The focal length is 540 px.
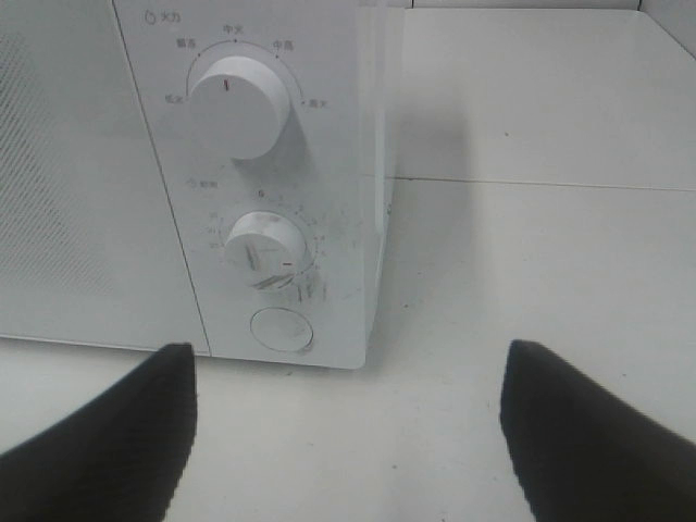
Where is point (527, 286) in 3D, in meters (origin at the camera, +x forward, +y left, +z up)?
(0.401, -0.132, -0.034)

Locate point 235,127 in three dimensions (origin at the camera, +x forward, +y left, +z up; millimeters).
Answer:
(213, 44, 44)

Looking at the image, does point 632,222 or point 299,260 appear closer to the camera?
point 299,260

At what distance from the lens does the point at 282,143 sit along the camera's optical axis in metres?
0.23

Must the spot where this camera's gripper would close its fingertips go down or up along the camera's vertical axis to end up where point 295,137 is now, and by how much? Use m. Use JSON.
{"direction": "up", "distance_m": 0.074}

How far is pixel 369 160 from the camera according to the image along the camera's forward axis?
0.833ft

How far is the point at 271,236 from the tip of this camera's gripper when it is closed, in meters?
0.13

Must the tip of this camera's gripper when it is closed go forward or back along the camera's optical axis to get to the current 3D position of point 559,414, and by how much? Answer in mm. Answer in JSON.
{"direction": "back", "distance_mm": 27}

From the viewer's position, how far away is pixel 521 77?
732 mm

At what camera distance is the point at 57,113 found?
242 millimetres

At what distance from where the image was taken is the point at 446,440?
29.9cm

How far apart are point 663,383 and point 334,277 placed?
0.21m

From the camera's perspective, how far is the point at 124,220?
0.897 ft

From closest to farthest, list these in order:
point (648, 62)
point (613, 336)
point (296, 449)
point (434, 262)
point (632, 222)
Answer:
1. point (296, 449)
2. point (613, 336)
3. point (434, 262)
4. point (632, 222)
5. point (648, 62)

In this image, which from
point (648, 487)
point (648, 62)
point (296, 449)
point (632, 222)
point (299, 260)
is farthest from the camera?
point (648, 62)

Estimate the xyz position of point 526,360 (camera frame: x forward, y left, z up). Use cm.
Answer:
(10.6, -3.5, -2.3)

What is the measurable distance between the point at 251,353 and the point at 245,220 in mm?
102

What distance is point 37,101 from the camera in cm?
24.0

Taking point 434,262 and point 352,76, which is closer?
point 352,76

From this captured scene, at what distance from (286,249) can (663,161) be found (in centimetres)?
46.2

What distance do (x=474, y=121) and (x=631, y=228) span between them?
9.03 inches

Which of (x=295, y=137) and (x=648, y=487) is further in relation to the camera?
(x=295, y=137)

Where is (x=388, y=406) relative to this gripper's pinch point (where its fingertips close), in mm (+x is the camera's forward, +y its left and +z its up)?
(197, -24, -66)

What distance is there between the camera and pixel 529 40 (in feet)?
2.81

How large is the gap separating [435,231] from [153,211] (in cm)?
25.5

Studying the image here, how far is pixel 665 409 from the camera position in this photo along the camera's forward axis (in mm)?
315

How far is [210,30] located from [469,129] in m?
0.44
